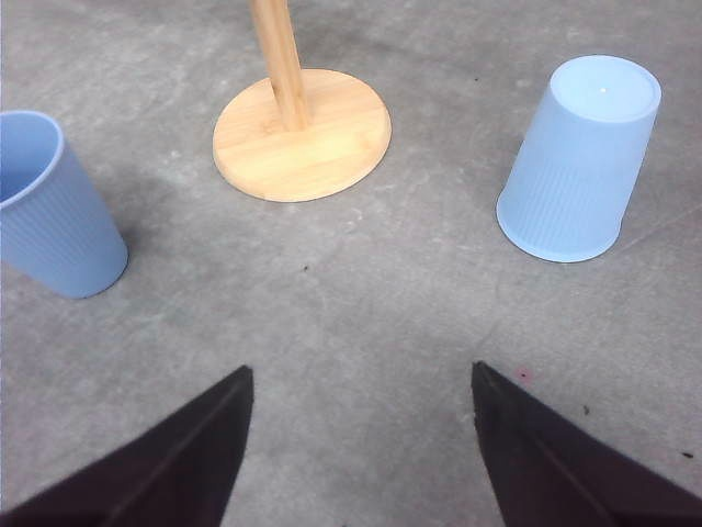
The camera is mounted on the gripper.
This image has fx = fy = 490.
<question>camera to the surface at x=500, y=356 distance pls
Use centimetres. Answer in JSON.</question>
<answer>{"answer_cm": 30.1}</answer>
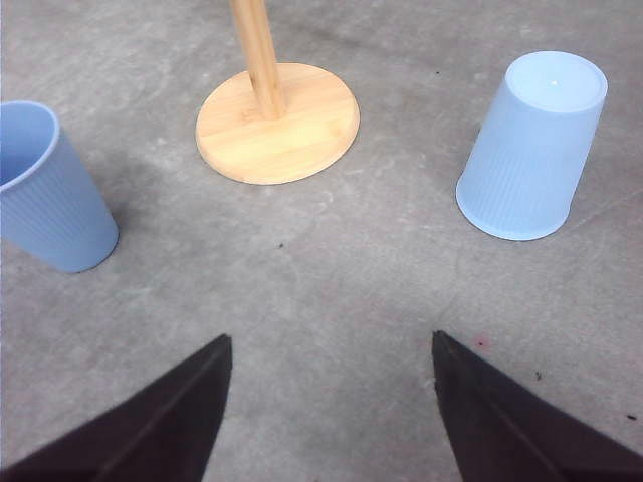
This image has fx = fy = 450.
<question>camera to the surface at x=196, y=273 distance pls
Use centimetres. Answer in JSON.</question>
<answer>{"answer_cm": 34.1}</answer>
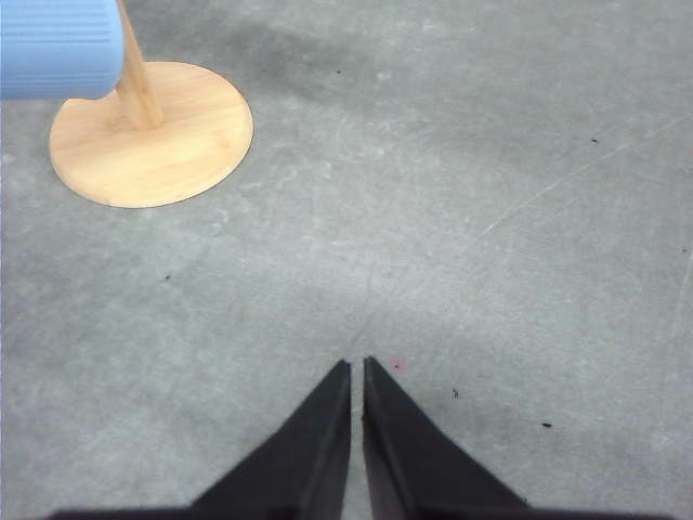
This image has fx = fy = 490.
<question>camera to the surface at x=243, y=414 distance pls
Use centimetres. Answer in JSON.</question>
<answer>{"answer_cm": 27.5}</answer>
